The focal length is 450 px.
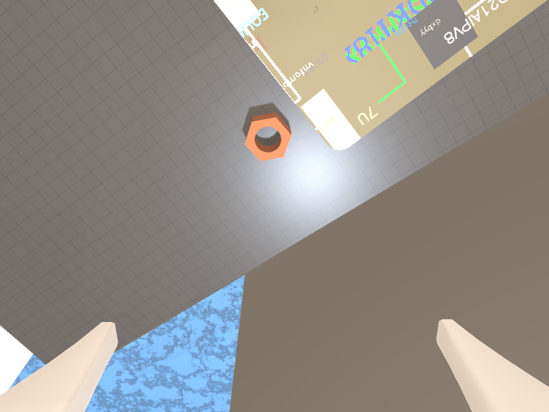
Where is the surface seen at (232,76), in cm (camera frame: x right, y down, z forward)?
(-2.5, -7.9, 27.9)

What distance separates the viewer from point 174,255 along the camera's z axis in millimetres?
331

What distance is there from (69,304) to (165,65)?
7.83 inches

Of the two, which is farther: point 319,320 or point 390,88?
point 319,320

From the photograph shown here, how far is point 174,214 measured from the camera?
318 millimetres

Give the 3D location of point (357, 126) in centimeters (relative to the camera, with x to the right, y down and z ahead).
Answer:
(5.3, -5.1, 29.1)

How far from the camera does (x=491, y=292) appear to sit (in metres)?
0.483

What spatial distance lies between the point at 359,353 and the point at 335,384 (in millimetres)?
44

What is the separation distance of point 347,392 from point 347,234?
12.37 inches

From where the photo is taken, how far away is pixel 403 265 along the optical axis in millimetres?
609

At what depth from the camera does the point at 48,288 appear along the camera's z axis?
343 mm

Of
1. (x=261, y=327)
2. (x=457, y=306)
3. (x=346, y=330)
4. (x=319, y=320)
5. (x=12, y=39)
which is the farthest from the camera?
(x=261, y=327)

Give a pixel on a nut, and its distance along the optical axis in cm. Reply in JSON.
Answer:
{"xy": [268, 149], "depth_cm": 28.9}

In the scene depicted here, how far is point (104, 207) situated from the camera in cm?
31.6

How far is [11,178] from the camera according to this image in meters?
0.307

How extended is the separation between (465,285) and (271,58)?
0.369 meters

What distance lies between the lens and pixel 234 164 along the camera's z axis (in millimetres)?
302

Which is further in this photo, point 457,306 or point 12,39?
point 457,306
